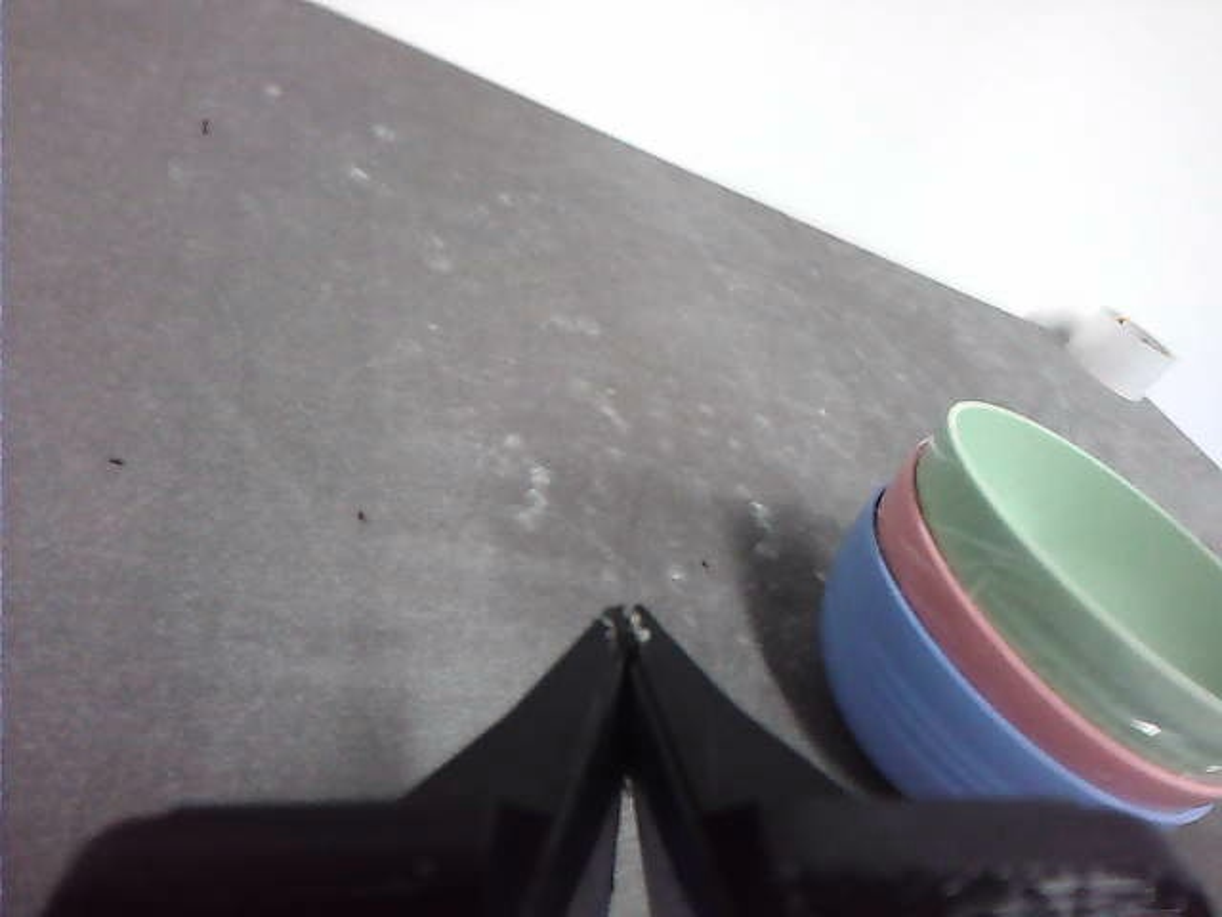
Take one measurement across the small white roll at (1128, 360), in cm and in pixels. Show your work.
Actual span ~ 11.2 cm
Edges: (1082, 321), (1155, 383)
Apparent span = sqrt((1155 - 1082)**2 + (383 - 321)**2) = 96 px
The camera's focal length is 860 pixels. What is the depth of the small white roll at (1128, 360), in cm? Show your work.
Distance = focal length * actual span / apparent span = 860 * 11.2 / 96 = 100.3 cm
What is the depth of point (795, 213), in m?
0.911
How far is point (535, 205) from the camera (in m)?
0.585
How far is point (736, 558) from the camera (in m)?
0.387
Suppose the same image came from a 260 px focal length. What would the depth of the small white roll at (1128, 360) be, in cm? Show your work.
Distance = focal length * actual span / apparent span = 260 * 11.2 / 96 = 30.3 cm
